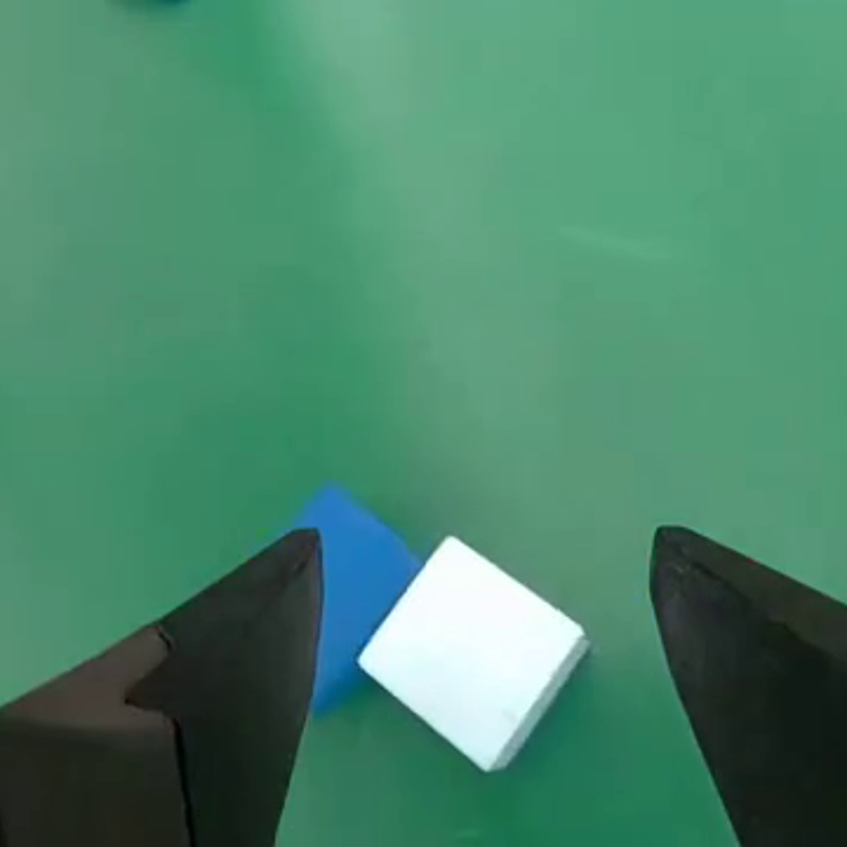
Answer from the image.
**Question:** Which way and how far, on each of its three axes, should the hand travel to reach the blue cube at 339,624? In millimetres, please.
**Answer:** left: 25, then down: 34, then forward: 33

**Question:** How far in front of the tool tip does the mint cube at 474,652 sit along the gripper's axis, ignoring sideways offset? In millimetres, please. Digits only.
**Answer:** 16

**Question:** Are the gripper and the mint cube at 474,652 aligned to within 41 mm? True or false?
**Answer:** true

